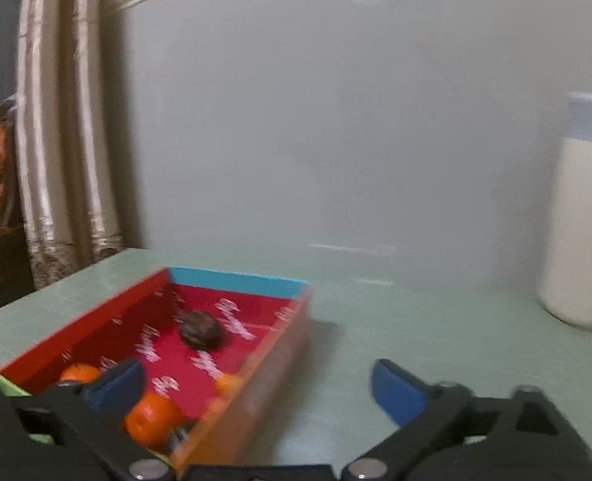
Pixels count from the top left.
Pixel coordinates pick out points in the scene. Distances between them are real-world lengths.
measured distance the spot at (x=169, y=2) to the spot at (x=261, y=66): 26.1 cm.
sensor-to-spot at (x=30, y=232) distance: 62.8 cm.
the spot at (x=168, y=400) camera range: 21.6 cm.
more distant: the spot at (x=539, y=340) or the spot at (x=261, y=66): The spot at (x=261, y=66).
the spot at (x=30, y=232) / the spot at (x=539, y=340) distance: 87.8 cm.
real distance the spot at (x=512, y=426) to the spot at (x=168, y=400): 21.1 cm.
